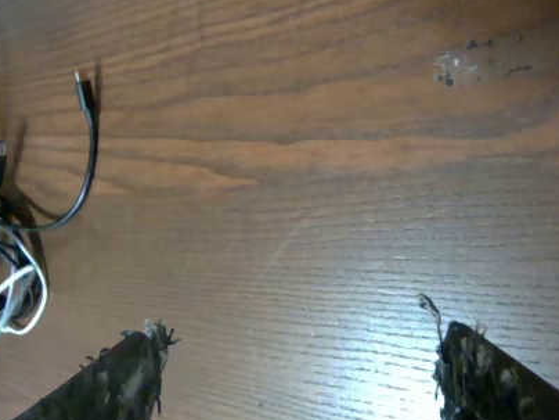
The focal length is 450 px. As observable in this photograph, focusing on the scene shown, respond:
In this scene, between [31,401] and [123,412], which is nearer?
[123,412]

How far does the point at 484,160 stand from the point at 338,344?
0.116 m

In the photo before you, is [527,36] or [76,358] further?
[76,358]

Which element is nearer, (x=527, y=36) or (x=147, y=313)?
(x=527, y=36)

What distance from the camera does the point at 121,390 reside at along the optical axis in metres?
0.079

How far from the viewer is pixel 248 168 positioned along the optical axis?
0.821ft

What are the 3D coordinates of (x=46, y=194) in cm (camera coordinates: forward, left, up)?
(35.2, 18.2, 1.2)

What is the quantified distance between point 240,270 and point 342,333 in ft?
0.226

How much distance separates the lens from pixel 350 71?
8.40 inches

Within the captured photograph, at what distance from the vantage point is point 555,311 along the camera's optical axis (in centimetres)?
18.0

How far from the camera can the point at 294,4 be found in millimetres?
225

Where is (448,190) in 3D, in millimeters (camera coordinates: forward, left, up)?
(196, -75, 9)

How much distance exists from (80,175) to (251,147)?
0.151 metres

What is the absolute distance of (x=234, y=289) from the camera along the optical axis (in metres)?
0.265

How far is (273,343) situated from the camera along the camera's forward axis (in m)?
0.255

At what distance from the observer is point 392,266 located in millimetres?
214

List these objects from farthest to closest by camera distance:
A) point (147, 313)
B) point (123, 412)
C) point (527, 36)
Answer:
point (147, 313)
point (527, 36)
point (123, 412)

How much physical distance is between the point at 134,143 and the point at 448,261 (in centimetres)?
20.6

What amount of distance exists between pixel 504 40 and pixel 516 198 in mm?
64

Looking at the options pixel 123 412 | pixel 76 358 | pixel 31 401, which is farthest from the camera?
pixel 31 401

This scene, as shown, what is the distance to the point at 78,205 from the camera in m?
0.329

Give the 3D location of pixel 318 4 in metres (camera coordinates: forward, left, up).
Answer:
(0.218, -0.019, 0.100)

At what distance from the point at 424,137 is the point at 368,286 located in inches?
2.98
